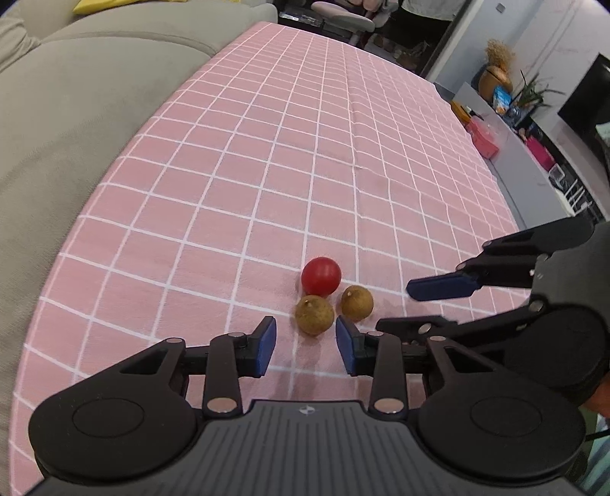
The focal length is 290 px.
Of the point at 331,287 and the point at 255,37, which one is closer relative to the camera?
the point at 331,287

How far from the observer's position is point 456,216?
34.4 centimetres

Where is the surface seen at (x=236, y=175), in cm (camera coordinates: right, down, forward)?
(-6.6, -7.5, 25.4)

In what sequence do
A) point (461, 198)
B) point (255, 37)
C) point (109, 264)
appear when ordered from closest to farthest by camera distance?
point (109, 264) → point (461, 198) → point (255, 37)

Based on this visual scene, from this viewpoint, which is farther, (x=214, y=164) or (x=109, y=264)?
(x=214, y=164)

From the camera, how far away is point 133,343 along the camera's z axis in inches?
5.91

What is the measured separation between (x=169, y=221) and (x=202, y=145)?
10.3 cm

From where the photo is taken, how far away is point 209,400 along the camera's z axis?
0.06 metres

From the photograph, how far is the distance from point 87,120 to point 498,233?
58.8cm

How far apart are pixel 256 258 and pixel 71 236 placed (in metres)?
0.16

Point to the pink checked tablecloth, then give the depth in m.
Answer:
(266, 171), 0.269 m

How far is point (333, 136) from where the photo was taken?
34.3cm

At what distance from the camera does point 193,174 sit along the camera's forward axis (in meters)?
0.24

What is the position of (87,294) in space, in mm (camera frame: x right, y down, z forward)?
(-152, 27, 153)

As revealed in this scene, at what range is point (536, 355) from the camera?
0.08 m

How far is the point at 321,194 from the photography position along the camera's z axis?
0.904 feet

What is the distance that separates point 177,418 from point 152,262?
6.23 inches

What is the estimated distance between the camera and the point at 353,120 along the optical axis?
39.2cm

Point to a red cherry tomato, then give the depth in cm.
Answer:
(321,276), 19.8 cm
